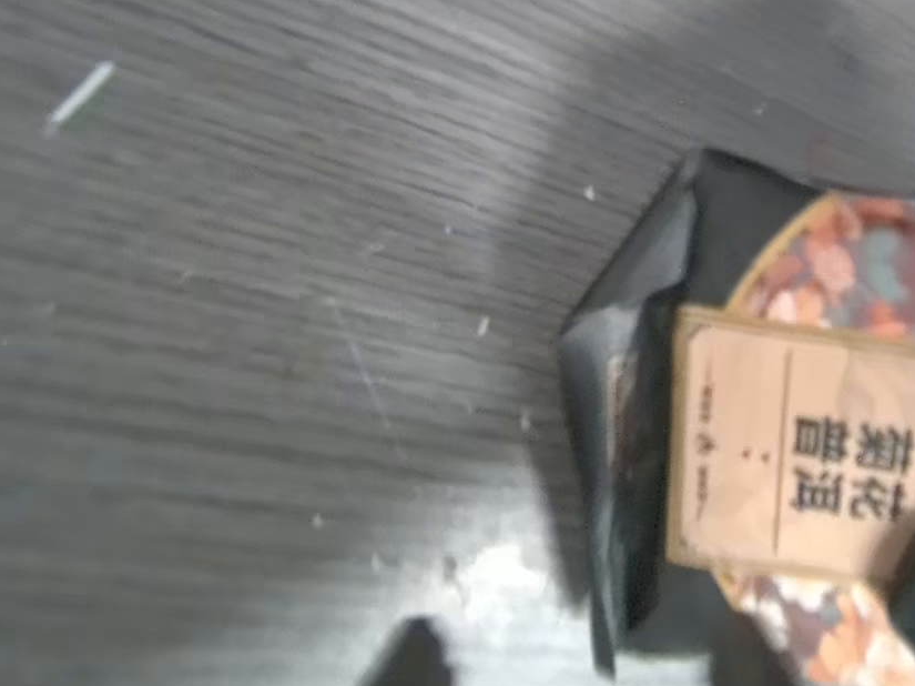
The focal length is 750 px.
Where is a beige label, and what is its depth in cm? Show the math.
Pixel: (901, 429)
Edges: (852, 582), (888, 341)
Size in pixels = sqrt((888 - 852)**2 + (582 - 341)**2) = 244 px
Actual size ~ 3.2 cm
Depth = focal length * actual size / size in pixels = 750 * 3.2 / 244 = 9.8 cm
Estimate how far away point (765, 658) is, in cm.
8.4
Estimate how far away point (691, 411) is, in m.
0.103
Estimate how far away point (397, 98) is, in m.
0.105
